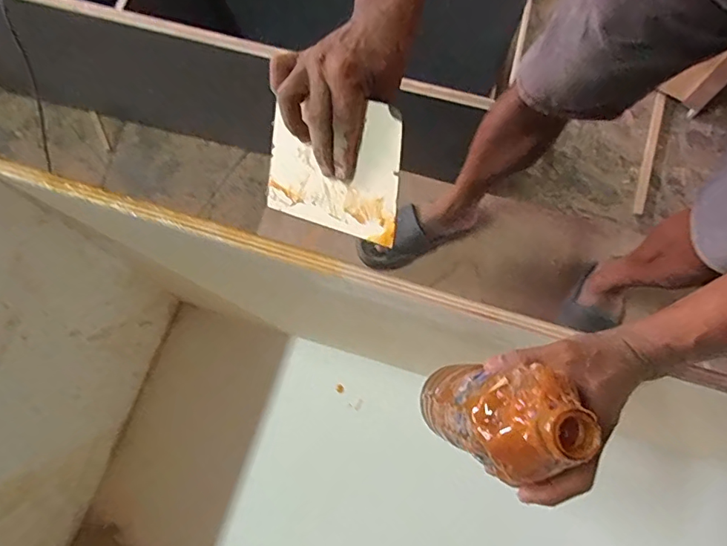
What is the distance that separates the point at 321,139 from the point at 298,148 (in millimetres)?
48

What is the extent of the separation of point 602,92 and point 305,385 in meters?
0.735

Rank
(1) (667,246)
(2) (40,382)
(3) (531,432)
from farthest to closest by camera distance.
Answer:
(1) (667,246) → (2) (40,382) → (3) (531,432)

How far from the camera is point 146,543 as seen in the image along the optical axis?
92.3 cm

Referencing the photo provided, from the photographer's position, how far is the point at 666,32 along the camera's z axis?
0.527m

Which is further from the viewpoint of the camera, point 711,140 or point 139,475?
point 711,140

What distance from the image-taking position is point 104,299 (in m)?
0.801

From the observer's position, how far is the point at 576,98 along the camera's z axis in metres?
0.639

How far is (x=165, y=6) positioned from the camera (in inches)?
66.14

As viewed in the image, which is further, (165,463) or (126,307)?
(165,463)

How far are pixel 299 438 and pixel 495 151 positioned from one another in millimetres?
674

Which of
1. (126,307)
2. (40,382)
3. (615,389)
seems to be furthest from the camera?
(126,307)

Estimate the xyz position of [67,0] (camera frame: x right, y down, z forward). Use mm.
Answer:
(-864, -797, 1488)

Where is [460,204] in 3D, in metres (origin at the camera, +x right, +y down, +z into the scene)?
(0.203, -0.141, 1.006)

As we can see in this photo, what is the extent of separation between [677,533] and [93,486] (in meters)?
1.085

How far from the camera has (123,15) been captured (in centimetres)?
158.7

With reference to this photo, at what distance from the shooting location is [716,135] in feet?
6.820

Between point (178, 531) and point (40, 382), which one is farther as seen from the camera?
point (178, 531)

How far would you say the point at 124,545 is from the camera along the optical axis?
902 millimetres

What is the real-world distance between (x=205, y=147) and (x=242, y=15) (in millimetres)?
550

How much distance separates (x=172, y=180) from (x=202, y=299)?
1.244 metres

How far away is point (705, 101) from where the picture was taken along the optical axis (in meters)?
2.128

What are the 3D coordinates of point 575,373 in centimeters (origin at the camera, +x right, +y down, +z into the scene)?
(16.2, 7.6, 36.3)
